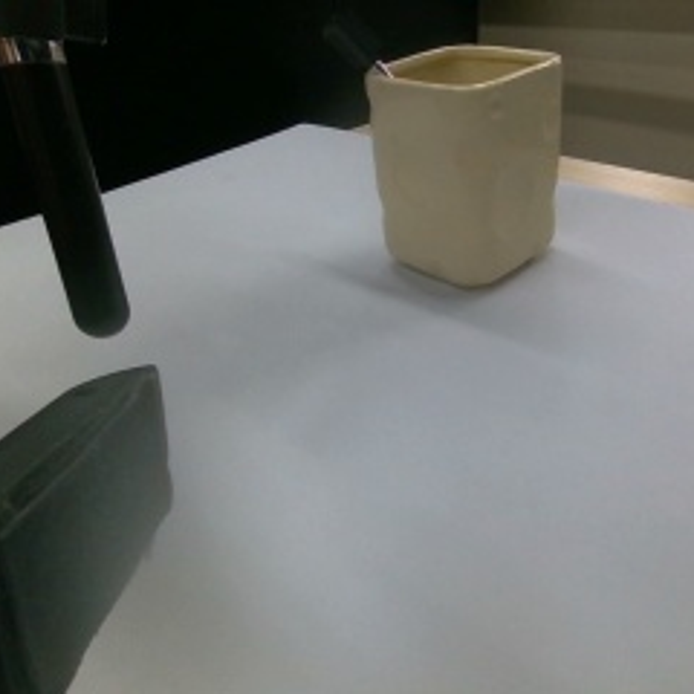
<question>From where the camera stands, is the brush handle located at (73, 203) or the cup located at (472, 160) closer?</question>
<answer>brush handle</answer>
